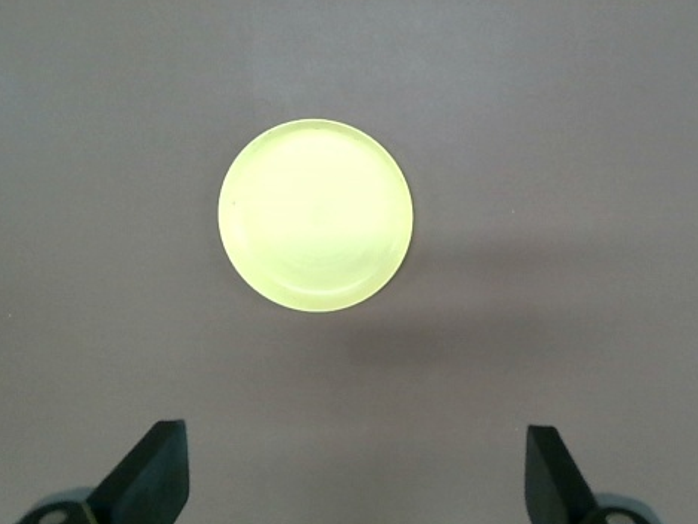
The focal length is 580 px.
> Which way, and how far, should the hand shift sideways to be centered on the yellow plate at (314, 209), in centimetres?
6.8 to the left
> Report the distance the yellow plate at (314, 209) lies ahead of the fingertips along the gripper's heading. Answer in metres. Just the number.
0.407
